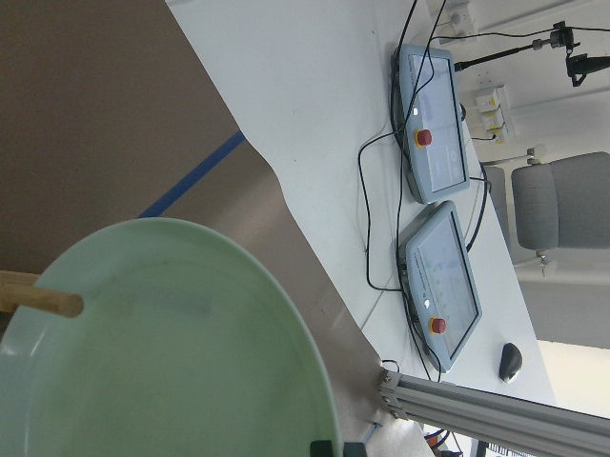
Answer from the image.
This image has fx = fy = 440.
Input: Which is farther out, the point at [376, 259] or the point at [39, 307]?
Output: point at [376, 259]
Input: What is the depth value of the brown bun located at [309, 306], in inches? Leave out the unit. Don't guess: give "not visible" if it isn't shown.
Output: not visible
